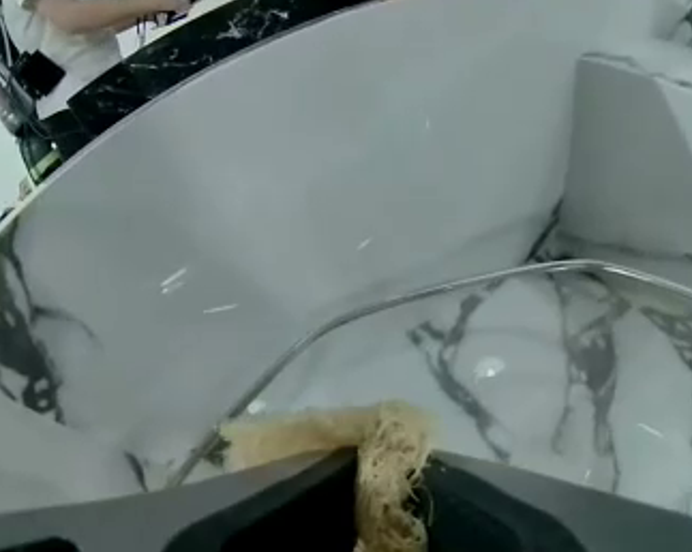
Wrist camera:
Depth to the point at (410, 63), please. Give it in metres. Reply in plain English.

From the lens, the point at (410, 63) is about 0.099 m away.

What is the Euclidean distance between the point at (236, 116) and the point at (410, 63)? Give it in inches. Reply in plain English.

Measured point to point, the point at (236, 116) and the point at (410, 63) are 2.4 in apart.

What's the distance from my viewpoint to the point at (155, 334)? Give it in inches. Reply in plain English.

From the viewpoint of this photo, the point at (155, 334) is 4.9 in away.

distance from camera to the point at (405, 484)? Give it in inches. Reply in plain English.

From the viewpoint of this photo, the point at (405, 484) is 3.5 in away.

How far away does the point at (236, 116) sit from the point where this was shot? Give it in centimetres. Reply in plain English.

From the lens, the point at (236, 116) is about 9.2 cm away.

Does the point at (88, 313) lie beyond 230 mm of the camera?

no

